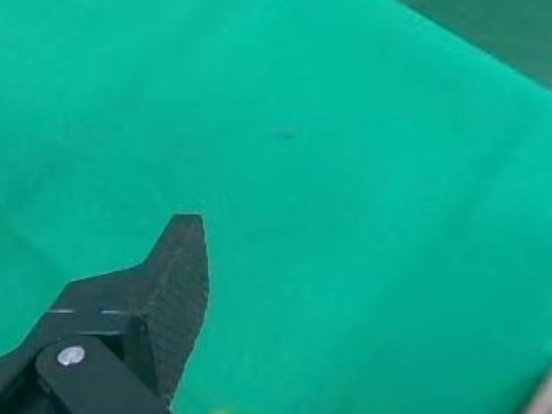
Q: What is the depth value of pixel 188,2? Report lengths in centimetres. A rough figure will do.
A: Estimated at 65 centimetres.
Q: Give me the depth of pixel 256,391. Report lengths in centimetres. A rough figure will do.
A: Close to 51 centimetres.
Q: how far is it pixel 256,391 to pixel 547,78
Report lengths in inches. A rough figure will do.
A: Best guess: 12 inches.
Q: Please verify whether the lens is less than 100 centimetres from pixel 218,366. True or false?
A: True.
